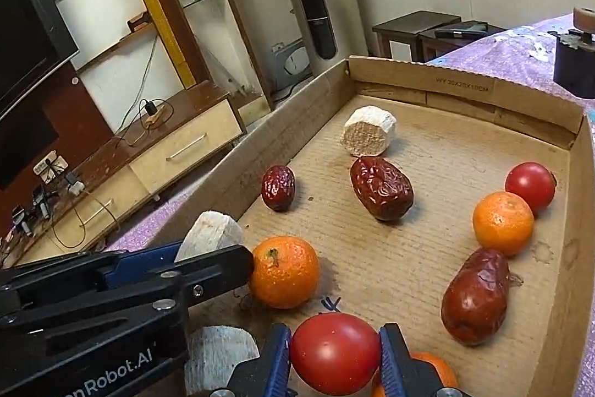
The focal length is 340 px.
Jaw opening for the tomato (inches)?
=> 1.2 in
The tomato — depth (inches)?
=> 4.1 in
